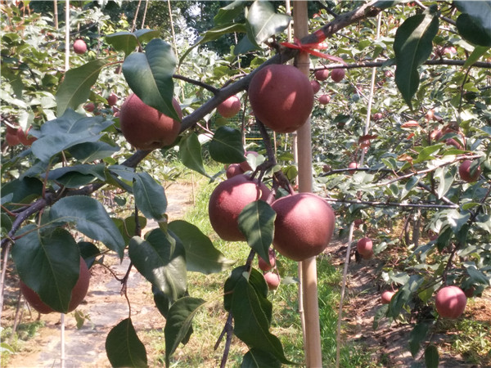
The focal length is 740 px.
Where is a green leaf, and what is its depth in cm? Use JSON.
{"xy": [413, 50], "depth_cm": 86.5}
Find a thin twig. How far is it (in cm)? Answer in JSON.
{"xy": [389, 204], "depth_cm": 144.6}
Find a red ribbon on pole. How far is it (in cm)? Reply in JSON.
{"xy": [313, 47], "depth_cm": 87.2}
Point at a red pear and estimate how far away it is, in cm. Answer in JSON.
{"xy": [302, 226], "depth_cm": 86.8}
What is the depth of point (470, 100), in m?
1.708
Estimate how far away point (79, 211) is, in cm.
79.3
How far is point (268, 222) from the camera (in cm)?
81.9
